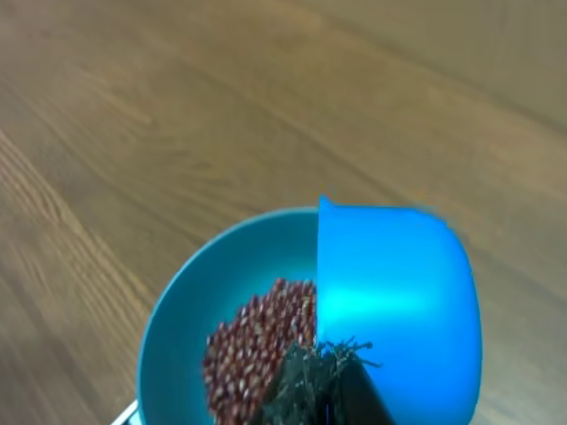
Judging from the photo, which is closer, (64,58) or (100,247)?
(100,247)

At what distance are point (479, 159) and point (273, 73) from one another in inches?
9.94

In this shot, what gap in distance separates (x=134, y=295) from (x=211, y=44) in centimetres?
33.5

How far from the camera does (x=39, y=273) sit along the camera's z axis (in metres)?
0.419

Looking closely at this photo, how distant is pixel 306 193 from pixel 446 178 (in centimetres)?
12.9

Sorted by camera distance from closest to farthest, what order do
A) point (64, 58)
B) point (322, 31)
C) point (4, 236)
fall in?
point (4, 236), point (322, 31), point (64, 58)

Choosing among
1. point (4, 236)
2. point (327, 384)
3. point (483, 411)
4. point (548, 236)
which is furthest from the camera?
point (4, 236)

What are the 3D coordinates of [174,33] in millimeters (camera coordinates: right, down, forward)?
(-140, -233, 597)

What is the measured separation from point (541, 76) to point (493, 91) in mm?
57

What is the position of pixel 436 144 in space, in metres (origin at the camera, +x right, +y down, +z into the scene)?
(0.150, -0.067, 0.422)

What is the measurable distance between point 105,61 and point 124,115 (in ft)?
0.373

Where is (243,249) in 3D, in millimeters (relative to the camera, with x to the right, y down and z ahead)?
(-25, 24, 294)

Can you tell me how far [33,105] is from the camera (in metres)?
0.559

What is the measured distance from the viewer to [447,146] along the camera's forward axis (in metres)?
0.418

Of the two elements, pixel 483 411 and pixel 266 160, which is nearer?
pixel 483 411

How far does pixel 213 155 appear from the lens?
46.4 centimetres

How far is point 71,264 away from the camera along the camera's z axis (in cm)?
41.8

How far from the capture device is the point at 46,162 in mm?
499

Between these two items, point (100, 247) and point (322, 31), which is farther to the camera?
point (322, 31)

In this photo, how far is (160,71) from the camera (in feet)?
1.827

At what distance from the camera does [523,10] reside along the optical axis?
365mm

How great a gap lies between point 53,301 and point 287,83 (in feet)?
1.036

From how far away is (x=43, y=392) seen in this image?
0.356 meters
